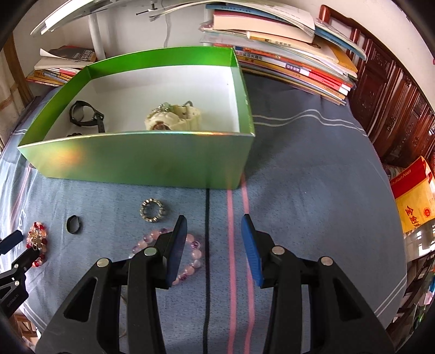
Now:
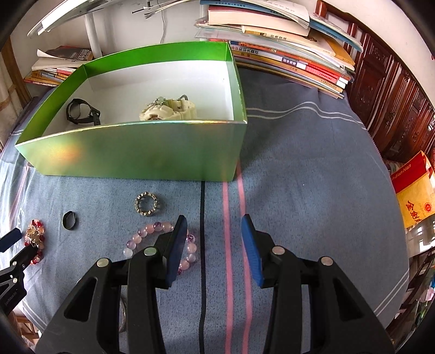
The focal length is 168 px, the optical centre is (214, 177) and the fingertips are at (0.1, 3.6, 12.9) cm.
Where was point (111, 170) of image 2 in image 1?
[115, 176]
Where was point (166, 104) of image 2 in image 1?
[171, 110]
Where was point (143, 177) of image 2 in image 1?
[148, 183]
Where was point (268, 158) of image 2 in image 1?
[272, 166]
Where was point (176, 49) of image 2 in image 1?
[181, 54]
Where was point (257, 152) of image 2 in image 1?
[261, 160]
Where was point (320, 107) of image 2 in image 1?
[322, 114]
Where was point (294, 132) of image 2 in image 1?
[297, 140]
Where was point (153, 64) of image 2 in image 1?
[157, 68]
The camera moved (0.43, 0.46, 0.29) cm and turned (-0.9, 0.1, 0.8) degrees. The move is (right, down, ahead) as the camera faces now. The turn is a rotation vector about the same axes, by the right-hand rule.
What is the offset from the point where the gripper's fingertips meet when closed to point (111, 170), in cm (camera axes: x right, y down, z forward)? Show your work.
Same point in image 1: (115, 176)
Lens distortion: too large to triangulate
Depth ~ 13.9 cm
Right of the camera ~ -10.0 cm
Down from the camera ~ -0.6 cm
Offset = (right, down, depth) - fingertips = (-10.0, -0.6, 13.9) - (0.1, 3.6, 12.9) = (-10.1, -4.2, 1.0) cm
Would the fingertips close on that exact spot? no
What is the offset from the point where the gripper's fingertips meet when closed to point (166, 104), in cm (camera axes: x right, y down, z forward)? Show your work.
Same point in image 1: (171, 110)
Lens distortion: too large to triangulate
Depth ~ 17.8 cm
Right of the camera ~ -5.7 cm
Down from the camera ~ -8.5 cm
Offset = (right, down, depth) - fingertips = (-5.7, -8.5, 17.8) - (0.1, 3.6, 12.9) = (-5.8, -12.1, 4.9) cm
Would the fingertips close on that exact spot? no
